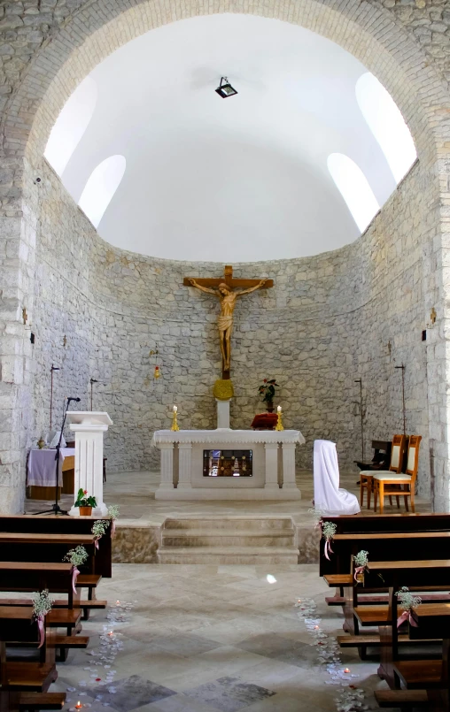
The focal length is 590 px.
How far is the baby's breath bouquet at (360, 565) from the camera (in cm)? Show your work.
Edge pixels: (361, 550), (360, 583)
Physical span ≈ 20.8 cm
Span in pixels = √((361 - 360)² + (583 - 550)²) = 33 px
Depth = focal length · physical span / span in pixels = 590 · 20.8 / 33 = 371.9 cm
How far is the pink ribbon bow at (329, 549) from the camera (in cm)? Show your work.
Edge pixels: (329, 536), (329, 560)
Physical span ≈ 18.5 cm
Span in pixels = 560 - 536 = 24 px
Depth = focal length · physical span / span in pixels = 590 · 18.5 / 24 = 454.8 cm
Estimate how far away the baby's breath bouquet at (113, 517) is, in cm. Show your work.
Edge pixels: (115, 504), (113, 537)
Physical span ≈ 29.5 cm
Span in pixels = √((115 - 113)² + (537 - 504)²) = 33 px
Depth = focal length · physical span / span in pixels = 590 · 29.5 / 33 = 527.4 cm
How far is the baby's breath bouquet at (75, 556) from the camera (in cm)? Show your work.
Edge pixels: (63, 561), (85, 549)
Physical span ≈ 16.9 cm
Span in pixels = √((85 - 63)² + (561 - 549)²) = 25 px
Depth = focal length · physical span / span in pixels = 590 · 16.9 / 25 = 398.8 cm
